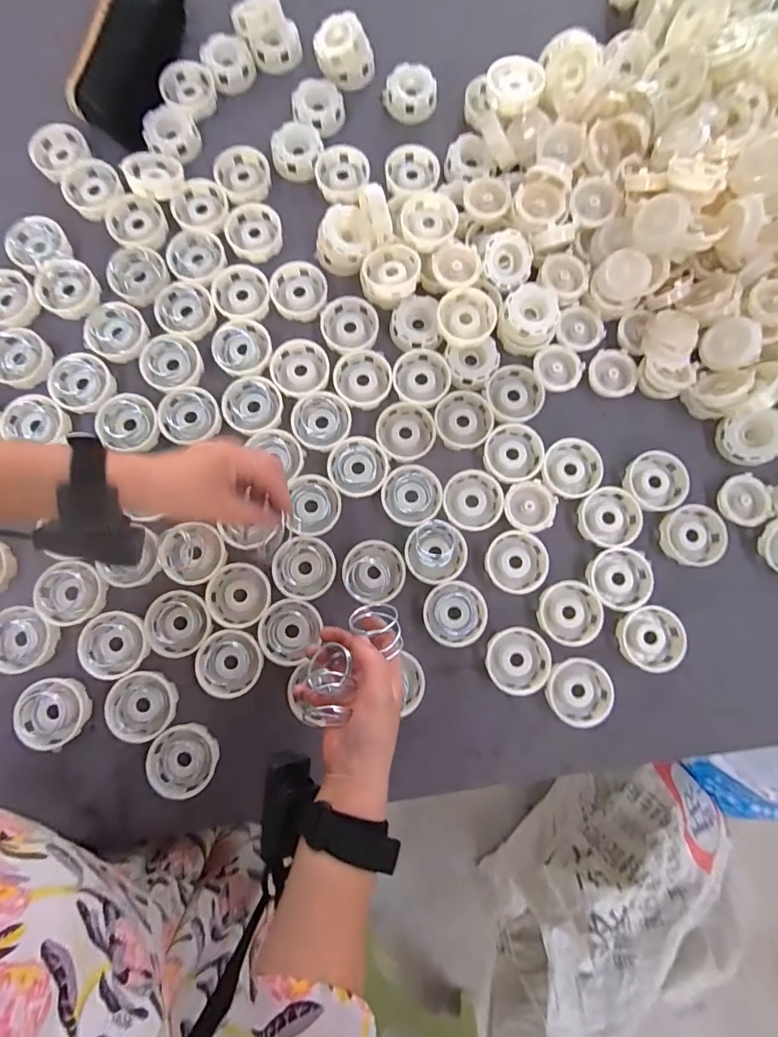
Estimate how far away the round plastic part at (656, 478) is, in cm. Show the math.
Edges: (621, 482), (690, 482)
Physical size ≈ 7.3 cm
Apparent size = 690 − 621 = 69 px
Focal length ≈ 470 px
Distance from the camera = focal length × physical size / apparent size = 470 × 7.3 / 69 = 49.7 cm
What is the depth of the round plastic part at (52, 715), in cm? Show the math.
Edges: (12, 714), (91, 714)
Physical size ≈ 7.6 cm
Apparent size = 91 − 12 = 79 px
Distance from the camera = focal length × physical size / apparent size = 470 × 7.6 / 79 = 45.2 cm
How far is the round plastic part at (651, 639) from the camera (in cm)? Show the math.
Edges: (616, 637), (687, 637)
Physical size ≈ 7.2 cm
Apparent size = 687 − 616 = 71 px
Distance from the camera = focal length × physical size / apparent size = 470 × 7.2 / 71 = 47.7 cm
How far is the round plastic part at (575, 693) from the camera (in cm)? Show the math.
Edges: (579, 658), (579, 728)
Physical size ≈ 7.0 cm
Apparent size = 728 − 658 = 70 px
Distance from the camera = focal length × physical size / apparent size = 470 × 7.0 / 70 = 47.0 cm
